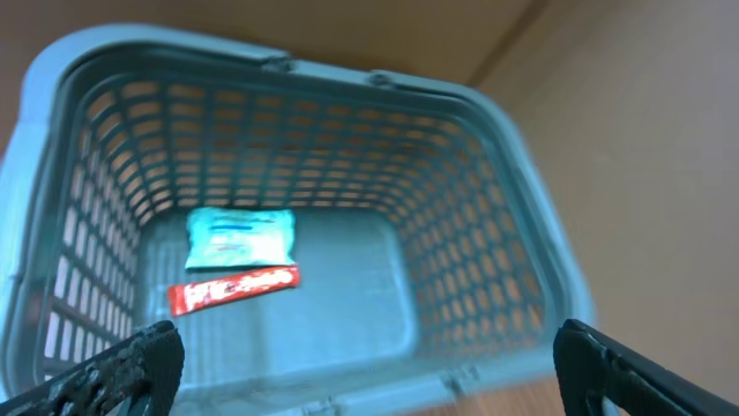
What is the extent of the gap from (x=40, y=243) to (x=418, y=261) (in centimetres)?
42.5

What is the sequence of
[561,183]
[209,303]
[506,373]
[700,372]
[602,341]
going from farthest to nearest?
[561,183], [700,372], [209,303], [506,373], [602,341]

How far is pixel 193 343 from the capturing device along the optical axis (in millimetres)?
422

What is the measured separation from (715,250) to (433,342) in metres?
0.36

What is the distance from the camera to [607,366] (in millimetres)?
74

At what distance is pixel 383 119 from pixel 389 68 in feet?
0.54

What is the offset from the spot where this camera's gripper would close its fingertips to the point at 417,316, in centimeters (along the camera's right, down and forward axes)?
(6.8, 11.8, 43.8)

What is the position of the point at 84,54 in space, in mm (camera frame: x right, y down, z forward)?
(-208, -112, 270)

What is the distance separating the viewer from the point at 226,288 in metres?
0.46

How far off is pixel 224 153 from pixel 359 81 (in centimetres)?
16.6

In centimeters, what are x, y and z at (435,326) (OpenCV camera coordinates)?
(8.7, 15.6, 50.0)

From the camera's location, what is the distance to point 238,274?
1.538ft

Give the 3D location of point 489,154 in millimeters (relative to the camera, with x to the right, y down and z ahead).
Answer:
(143, -66, 450)

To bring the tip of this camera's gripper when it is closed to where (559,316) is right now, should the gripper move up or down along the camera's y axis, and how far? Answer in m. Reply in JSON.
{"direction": "down", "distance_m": 0.067}

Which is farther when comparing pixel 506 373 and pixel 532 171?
pixel 532 171

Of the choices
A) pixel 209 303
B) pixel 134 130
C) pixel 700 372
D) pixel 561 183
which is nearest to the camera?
pixel 134 130

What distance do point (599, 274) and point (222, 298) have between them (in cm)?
55.3

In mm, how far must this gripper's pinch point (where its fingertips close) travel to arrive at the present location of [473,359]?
243

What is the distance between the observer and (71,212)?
0.839ft

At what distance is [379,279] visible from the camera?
1.803ft

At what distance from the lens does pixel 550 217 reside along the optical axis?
1.270 feet

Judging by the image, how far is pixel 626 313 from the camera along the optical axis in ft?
1.81

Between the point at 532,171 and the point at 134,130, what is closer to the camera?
the point at 134,130

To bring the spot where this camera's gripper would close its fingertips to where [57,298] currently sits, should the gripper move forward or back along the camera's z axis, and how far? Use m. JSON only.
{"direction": "forward", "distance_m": 0.136}

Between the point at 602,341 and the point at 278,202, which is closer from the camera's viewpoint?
the point at 602,341

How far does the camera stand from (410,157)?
0.50 metres

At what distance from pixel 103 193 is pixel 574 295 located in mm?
432
